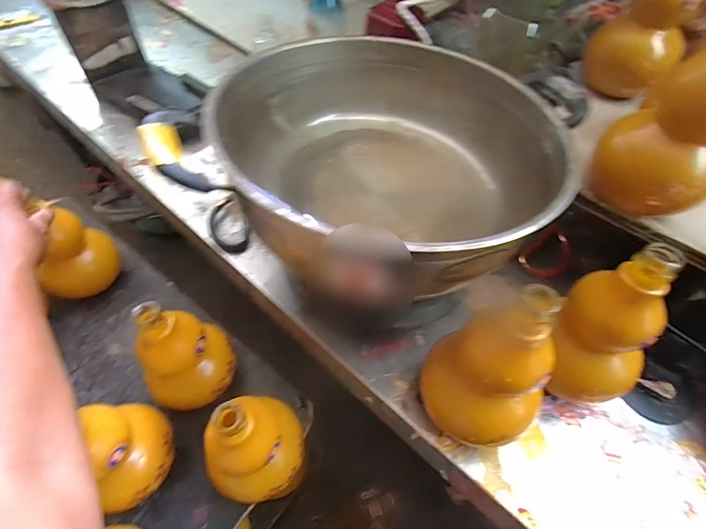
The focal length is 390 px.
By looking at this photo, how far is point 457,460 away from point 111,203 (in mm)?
1077

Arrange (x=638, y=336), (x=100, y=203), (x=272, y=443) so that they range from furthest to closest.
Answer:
(x=100, y=203), (x=272, y=443), (x=638, y=336)

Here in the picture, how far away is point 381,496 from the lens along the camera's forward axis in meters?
0.848

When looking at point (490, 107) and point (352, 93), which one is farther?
point (352, 93)

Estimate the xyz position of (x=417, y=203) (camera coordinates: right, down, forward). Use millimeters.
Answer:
(67, -63, 400)

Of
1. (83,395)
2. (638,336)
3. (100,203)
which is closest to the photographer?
(638,336)

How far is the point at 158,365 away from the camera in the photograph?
1.312 ft

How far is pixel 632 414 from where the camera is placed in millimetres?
386

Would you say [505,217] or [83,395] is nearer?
[505,217]

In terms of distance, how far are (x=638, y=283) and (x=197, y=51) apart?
0.818 meters

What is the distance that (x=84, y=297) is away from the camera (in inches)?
21.54

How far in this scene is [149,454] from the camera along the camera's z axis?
1.344ft

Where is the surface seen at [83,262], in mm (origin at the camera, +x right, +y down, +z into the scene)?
(-370, -3, 529)

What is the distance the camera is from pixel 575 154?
32.2 cm

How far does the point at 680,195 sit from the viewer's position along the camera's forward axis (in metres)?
0.323

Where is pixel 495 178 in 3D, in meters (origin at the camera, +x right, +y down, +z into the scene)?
(0.147, -0.089, 0.396)

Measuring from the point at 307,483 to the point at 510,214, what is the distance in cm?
77.6

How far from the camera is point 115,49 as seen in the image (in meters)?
0.645

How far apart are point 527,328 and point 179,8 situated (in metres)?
0.964

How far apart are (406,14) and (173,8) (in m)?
0.654

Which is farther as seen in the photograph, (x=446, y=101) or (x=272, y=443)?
(x=446, y=101)

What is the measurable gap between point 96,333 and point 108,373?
0.229ft

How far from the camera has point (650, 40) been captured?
449 mm
